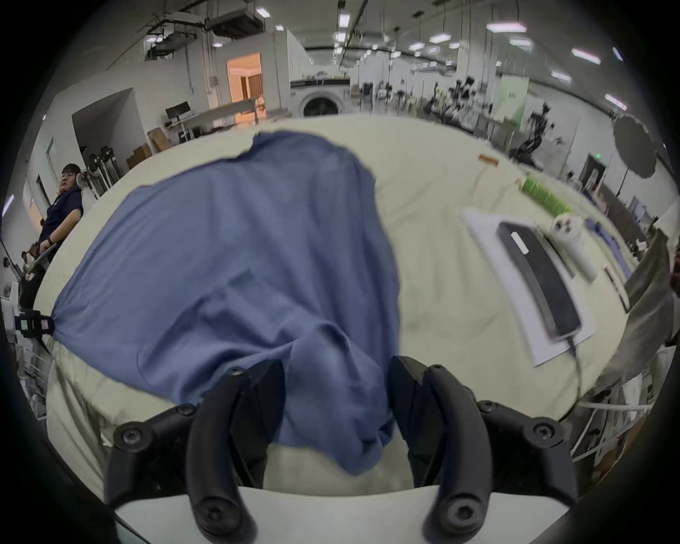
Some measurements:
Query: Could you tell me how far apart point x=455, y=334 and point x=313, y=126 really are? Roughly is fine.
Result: Point x=455, y=334 and point x=313, y=126 are 29 inches apart.
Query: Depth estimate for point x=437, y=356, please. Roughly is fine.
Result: The depth at point x=437, y=356 is 5 inches.
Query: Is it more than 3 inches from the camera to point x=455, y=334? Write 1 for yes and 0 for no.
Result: 1
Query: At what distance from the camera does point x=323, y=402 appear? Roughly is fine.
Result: The photo places point x=323, y=402 at a depth of 5 inches.
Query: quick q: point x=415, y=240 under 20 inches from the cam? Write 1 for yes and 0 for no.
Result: 1
